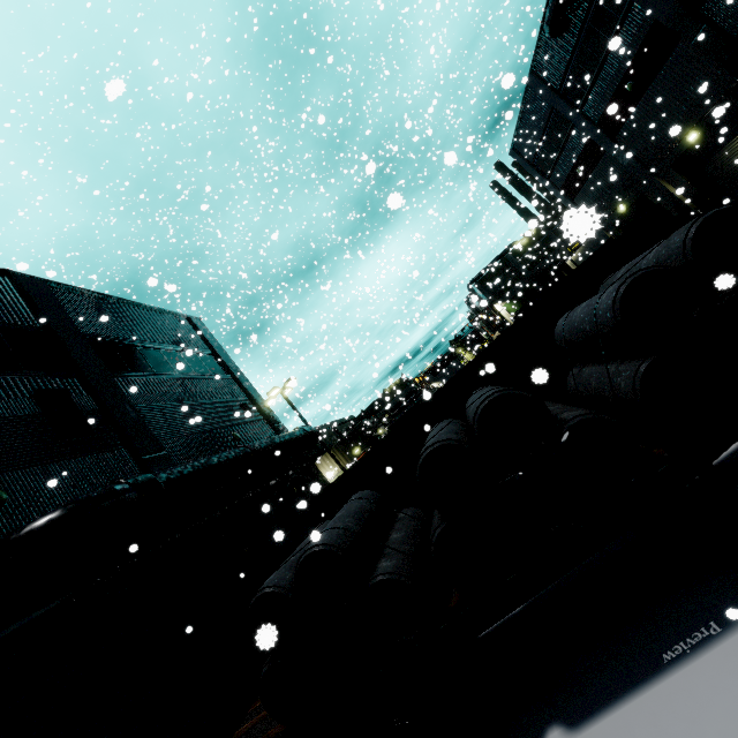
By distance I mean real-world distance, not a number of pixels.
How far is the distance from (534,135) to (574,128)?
4.33 m

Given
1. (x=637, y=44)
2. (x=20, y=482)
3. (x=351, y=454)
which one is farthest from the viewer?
(x=351, y=454)

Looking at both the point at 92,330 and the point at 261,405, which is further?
the point at 261,405

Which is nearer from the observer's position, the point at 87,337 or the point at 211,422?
the point at 87,337

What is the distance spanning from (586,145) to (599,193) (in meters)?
3.94

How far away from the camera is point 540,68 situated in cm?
2331

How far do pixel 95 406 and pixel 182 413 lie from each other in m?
3.17

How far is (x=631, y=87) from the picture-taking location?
1928 centimetres

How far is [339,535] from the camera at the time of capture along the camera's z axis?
481cm

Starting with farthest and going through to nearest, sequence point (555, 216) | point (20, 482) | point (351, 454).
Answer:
1. point (555, 216)
2. point (351, 454)
3. point (20, 482)

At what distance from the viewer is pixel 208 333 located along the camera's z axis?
19.9 metres

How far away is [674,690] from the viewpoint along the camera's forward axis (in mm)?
3488

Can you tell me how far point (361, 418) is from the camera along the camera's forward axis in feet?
256

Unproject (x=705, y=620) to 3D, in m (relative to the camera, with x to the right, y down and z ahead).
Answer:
(3.47, 2.60, 3.80)

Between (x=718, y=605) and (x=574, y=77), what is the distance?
92.4ft

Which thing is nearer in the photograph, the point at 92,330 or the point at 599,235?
the point at 92,330

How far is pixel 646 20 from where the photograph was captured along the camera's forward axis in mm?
16625

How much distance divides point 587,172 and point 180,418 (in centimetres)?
3080

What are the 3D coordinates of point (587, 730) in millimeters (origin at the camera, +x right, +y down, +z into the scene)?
(2218, 3670, 3746)

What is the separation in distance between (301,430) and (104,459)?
8.30 metres

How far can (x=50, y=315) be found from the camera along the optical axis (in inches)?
460

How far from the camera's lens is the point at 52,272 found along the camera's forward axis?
6.26m

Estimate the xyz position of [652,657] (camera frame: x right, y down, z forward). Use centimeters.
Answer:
(298, 304, 388)
